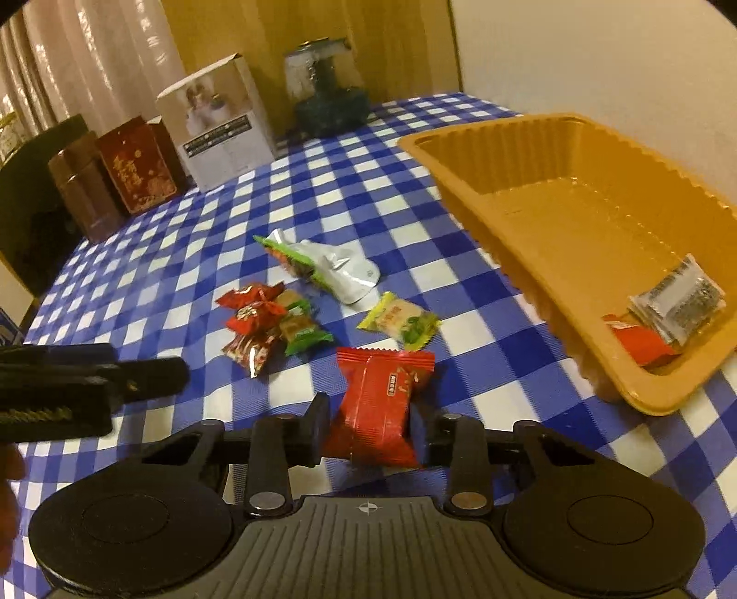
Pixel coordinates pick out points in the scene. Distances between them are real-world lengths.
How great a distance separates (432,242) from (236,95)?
366 millimetres

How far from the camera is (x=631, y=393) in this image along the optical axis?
0.088m

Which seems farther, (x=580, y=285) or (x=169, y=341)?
(x=169, y=341)

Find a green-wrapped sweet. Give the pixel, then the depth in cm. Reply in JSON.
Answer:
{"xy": [300, 330], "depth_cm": 20.9}

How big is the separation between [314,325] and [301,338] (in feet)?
0.043

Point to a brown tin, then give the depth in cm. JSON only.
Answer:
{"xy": [85, 198], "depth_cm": 41.4}

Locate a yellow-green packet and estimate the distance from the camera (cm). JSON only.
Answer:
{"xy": [400, 321], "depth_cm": 20.1}

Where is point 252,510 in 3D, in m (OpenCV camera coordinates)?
(-0.021, 0.036, 0.054)

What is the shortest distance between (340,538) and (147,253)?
0.455 metres

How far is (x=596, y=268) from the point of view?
20.8 centimetres

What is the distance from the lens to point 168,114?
0.371m

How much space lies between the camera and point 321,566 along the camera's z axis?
0.042 metres

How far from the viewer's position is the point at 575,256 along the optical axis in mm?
219

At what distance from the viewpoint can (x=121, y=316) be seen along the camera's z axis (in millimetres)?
301

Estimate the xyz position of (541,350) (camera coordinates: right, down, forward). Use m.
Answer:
(0.098, 0.018, 0.177)

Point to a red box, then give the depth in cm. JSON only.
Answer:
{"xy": [138, 171], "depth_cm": 43.7}

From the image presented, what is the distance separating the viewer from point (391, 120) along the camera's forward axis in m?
0.493

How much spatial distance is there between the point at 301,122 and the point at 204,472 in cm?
55.6

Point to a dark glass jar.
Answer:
[327,88]

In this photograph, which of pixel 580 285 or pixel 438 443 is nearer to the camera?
pixel 438 443

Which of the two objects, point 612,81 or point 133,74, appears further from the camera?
point 133,74

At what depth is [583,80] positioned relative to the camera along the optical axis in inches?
11.31

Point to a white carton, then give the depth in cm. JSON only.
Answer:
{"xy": [217, 129], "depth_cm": 41.1}
